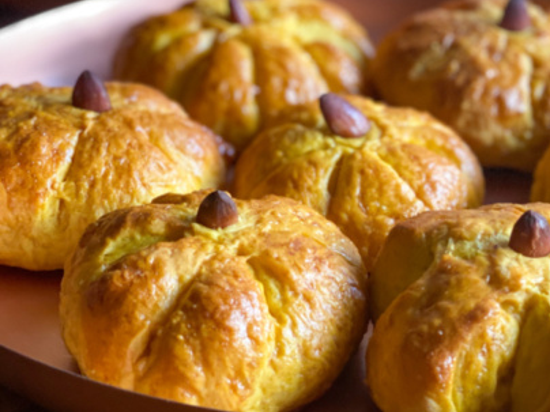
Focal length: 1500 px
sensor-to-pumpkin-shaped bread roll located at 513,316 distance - 430 mm.
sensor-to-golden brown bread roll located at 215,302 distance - 434 mm.
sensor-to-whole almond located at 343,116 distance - 531 mm.
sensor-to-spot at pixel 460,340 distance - 423 mm.
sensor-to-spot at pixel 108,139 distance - 526 mm.
